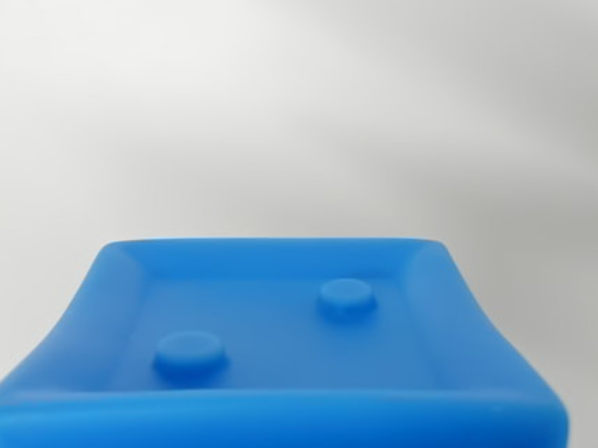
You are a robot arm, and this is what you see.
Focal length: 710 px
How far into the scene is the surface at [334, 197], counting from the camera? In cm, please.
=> It's 25.7 centimeters away.
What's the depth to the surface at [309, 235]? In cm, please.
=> Around 26.0 centimeters.
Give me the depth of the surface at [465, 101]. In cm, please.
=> Roughly 24.8 centimeters.
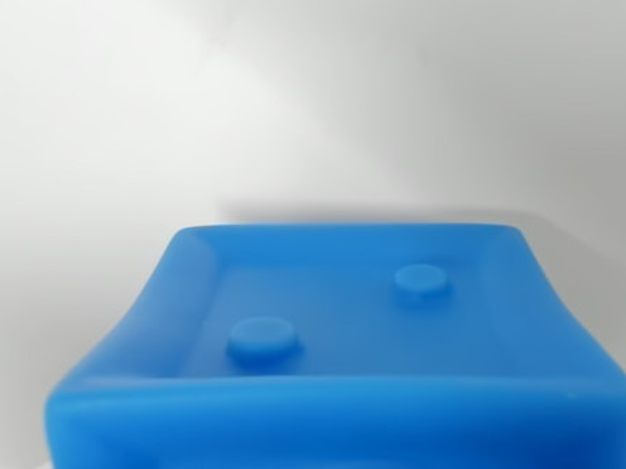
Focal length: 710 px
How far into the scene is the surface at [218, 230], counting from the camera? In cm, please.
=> It's 10.9 centimeters away.
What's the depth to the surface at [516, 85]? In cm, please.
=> Around 12.0 centimeters.
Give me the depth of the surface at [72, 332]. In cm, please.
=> Roughly 14.0 centimeters.
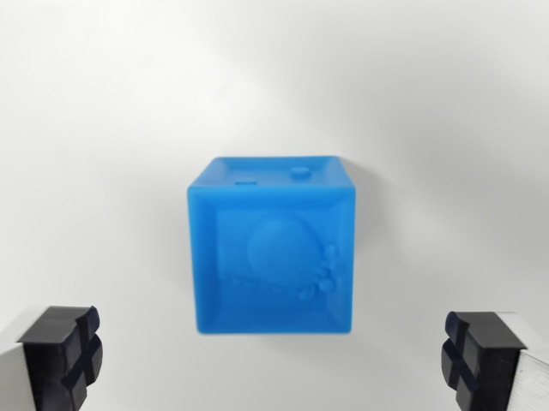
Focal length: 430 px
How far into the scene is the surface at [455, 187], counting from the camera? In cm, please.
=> It's 19.0 centimeters away.
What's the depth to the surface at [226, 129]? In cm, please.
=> Around 18.5 centimeters.
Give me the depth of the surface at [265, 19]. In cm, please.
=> Roughly 17.3 centimeters.
